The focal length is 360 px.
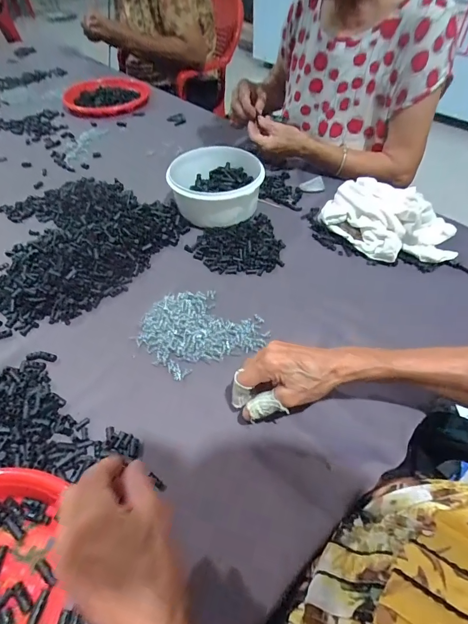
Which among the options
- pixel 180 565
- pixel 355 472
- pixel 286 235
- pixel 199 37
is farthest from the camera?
pixel 199 37

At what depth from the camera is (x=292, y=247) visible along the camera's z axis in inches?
23.12

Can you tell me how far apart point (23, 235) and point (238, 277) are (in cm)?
38.6

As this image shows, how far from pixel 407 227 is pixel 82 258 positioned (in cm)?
50.0

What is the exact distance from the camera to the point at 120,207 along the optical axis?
0.604m

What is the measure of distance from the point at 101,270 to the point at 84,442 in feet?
0.832

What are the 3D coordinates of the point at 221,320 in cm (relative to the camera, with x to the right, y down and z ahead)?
(-1.7, 1.2, 49.0)

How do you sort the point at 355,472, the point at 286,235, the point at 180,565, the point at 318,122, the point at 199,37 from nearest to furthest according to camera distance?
the point at 180,565 < the point at 355,472 < the point at 286,235 < the point at 318,122 < the point at 199,37

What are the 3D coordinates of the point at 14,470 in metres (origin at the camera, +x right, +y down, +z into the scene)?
(-0.211, 0.152, 0.345)

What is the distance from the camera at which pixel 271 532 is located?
0.337 metres

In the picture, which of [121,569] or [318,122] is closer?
[121,569]

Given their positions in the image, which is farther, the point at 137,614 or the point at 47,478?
the point at 47,478

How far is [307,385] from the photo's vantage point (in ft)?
1.171

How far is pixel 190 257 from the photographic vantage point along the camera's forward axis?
0.582 m

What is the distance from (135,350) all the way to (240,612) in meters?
0.294

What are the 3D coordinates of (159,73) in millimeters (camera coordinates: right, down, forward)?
(-261, -836, 1263)

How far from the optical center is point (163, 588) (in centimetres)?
21.1

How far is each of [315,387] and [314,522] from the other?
0.126 m

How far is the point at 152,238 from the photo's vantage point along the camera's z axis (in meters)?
0.590

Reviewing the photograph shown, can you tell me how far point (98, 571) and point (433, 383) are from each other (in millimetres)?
319

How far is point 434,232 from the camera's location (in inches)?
23.11

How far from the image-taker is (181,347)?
18.17 inches

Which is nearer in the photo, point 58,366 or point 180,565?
point 180,565
